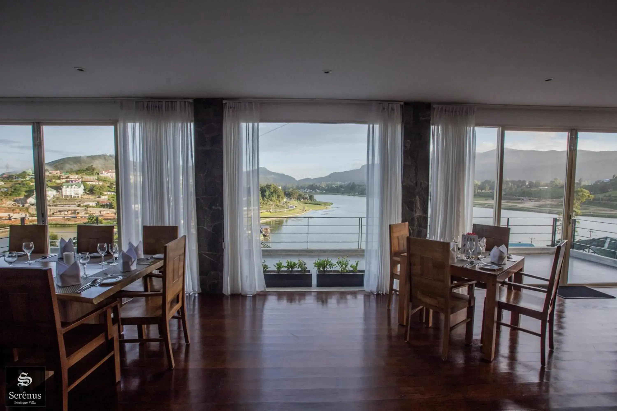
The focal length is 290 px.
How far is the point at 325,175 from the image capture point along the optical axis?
4992mm

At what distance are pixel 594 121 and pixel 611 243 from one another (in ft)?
5.83

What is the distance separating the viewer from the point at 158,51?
93.0 inches

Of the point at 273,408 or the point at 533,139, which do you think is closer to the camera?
the point at 273,408

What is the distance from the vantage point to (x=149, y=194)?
374cm

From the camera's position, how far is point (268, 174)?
14.7 feet

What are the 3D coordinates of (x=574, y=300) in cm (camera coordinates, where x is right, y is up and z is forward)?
(338, -121, 368)

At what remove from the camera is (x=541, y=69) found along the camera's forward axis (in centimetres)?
265

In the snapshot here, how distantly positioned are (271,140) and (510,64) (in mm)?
2901

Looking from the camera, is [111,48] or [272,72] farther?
[272,72]

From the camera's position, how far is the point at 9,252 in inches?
108

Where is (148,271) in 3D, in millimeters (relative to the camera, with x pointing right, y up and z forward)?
(-1372, -568, 2486)

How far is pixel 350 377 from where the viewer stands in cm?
217

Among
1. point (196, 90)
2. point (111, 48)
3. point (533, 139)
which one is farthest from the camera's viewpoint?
point (533, 139)

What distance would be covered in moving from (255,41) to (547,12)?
6.32 ft

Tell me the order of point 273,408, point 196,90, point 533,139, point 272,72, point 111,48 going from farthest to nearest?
1. point 533,139
2. point 196,90
3. point 272,72
4. point 111,48
5. point 273,408

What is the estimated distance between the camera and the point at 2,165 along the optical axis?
12.7 feet

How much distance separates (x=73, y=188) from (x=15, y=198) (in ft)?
2.49

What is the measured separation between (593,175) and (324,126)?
3924 millimetres

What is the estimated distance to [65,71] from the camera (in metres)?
2.77

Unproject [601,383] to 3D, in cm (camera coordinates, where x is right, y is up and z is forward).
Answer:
(217, -132, 214)

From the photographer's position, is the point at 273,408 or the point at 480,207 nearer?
the point at 273,408

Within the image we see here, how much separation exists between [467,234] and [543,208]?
2284mm
